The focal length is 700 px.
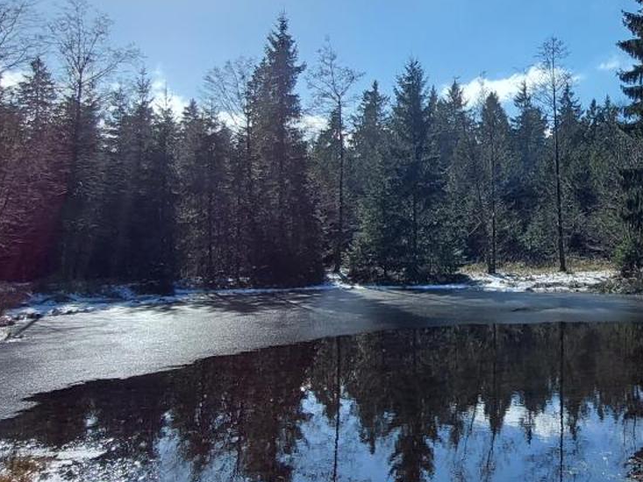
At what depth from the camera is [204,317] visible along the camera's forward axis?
23.4 m

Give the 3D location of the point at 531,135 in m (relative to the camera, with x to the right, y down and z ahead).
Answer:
(20.14, -10.12, 64.11)

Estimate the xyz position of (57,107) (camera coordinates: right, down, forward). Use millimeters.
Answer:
(-11718, -6600, 37812)

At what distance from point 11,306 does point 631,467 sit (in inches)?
855

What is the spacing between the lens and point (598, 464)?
720cm

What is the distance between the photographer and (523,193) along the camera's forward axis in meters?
54.4

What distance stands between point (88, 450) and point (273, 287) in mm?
26217

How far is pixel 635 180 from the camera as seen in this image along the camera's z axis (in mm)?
27031

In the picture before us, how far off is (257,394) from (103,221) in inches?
999

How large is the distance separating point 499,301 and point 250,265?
1410cm

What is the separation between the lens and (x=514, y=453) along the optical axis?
313 inches

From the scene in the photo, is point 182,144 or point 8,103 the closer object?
point 8,103

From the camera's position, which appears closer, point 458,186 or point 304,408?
point 304,408

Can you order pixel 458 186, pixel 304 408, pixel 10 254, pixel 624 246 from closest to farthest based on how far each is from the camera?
1. pixel 304 408
2. pixel 624 246
3. pixel 10 254
4. pixel 458 186

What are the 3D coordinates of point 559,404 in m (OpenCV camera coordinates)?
(3.46, 2.41, 9.86)

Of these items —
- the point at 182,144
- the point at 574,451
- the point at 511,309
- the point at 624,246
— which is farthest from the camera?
the point at 182,144

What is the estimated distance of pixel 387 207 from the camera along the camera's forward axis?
35327 millimetres

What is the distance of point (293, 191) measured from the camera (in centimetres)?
3734

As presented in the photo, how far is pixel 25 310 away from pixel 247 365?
12956 mm

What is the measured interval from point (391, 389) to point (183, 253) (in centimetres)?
2609

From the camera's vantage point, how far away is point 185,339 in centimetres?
1838

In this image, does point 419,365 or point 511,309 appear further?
point 511,309

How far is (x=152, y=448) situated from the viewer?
29.8 feet
